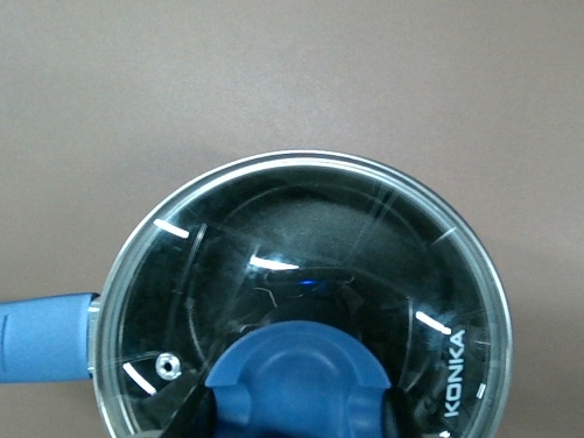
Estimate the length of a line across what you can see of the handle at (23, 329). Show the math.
Real span ≈ 3.5 cm
Endpoints: (22, 300), (25, 381)
Span in pixels = sqrt((25 - 22)^2 + (381 - 300)^2) = 81 px
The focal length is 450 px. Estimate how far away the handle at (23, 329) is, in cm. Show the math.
Depth = focal length * real span / span in pixels = 450 * 3.5 / 81 = 19.4 cm
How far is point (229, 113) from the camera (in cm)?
26.3
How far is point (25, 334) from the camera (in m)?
0.196
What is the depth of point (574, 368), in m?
0.278
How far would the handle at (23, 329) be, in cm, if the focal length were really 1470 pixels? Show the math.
Depth = focal length * real span / span in pixels = 1470 * 3.5 / 81 = 63.5 cm
